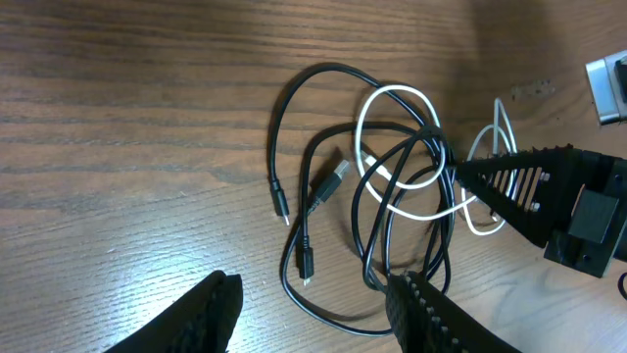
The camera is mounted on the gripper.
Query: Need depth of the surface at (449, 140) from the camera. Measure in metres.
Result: 0.292
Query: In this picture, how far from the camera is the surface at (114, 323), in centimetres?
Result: 18.3
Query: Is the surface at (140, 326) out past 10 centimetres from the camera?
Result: yep
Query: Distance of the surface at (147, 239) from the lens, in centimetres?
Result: 18.6
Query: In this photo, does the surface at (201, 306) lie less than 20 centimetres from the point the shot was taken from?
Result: yep
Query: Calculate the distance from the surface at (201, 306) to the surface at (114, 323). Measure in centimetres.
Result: 15.3
